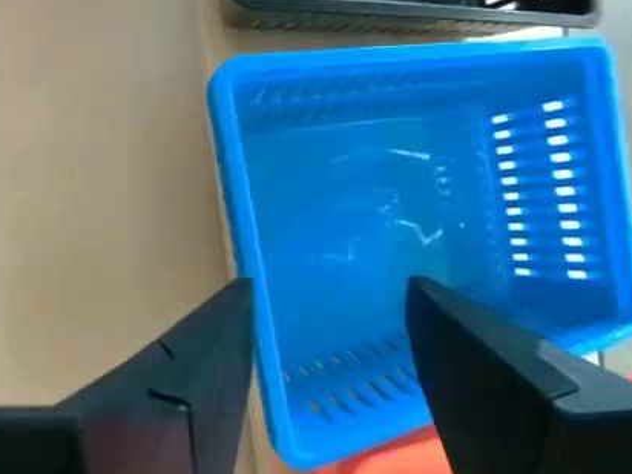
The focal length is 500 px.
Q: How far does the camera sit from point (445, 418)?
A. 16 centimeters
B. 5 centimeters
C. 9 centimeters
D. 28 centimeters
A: C
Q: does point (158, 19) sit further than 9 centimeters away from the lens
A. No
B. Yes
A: B
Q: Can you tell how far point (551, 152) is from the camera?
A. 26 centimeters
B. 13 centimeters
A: A
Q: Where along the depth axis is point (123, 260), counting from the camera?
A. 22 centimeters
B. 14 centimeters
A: A
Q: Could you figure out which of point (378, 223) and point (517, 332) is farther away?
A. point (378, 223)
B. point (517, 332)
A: A
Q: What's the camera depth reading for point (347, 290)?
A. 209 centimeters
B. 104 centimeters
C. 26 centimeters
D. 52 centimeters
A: C
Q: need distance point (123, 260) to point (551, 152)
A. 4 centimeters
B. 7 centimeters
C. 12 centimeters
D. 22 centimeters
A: D
